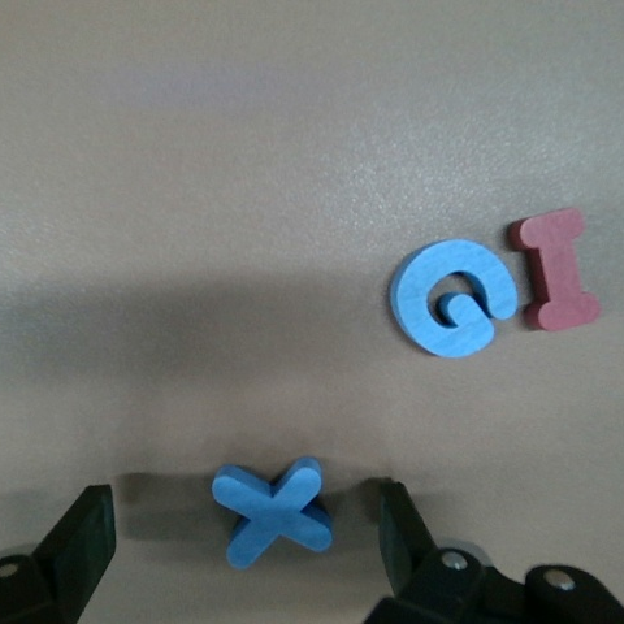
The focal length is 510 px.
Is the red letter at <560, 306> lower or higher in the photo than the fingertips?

higher

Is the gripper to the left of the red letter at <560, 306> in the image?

yes

